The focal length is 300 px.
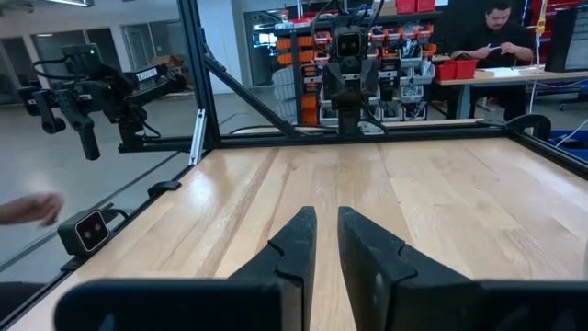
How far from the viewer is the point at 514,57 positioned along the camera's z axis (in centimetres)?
231.8

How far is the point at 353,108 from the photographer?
0.708 m

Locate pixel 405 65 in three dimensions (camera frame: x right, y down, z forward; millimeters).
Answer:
(769, -713, 2080)

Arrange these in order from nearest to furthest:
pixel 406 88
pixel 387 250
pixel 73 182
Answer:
1. pixel 387 250
2. pixel 406 88
3. pixel 73 182

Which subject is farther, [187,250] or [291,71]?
[291,71]

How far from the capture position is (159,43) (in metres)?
4.616

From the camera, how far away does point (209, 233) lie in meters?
0.418

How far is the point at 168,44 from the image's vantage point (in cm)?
462.3

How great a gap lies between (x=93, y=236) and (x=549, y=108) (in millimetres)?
4360

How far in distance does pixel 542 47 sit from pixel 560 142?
0.744 metres

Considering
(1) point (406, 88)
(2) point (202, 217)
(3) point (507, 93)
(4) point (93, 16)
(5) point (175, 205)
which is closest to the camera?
(2) point (202, 217)

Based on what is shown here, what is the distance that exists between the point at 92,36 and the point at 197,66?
510.3cm

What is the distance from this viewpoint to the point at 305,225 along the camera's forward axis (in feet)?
0.286

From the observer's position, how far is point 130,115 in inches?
30.83

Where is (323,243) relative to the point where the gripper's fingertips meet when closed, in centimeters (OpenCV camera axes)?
(2.5, 7.7, 26.8)

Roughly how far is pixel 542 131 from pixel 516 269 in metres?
0.510

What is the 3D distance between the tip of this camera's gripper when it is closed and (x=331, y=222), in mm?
317

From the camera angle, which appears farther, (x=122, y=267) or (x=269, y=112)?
(x=269, y=112)

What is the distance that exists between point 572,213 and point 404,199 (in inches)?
8.25

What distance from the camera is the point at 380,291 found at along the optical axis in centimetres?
6.6

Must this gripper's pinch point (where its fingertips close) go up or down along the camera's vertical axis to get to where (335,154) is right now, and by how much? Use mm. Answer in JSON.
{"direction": "up", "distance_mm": 46}

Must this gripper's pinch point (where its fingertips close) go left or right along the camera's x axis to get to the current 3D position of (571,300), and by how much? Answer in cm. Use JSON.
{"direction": "right", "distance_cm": 2.2}

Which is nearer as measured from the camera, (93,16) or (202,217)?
(202,217)

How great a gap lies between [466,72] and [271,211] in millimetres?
2118

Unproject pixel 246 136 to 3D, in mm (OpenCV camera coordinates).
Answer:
(-132, -83, 802)

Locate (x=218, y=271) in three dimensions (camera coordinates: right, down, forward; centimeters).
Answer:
(-9.0, 12.1, 34.4)

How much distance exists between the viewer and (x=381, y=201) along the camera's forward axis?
1.511ft
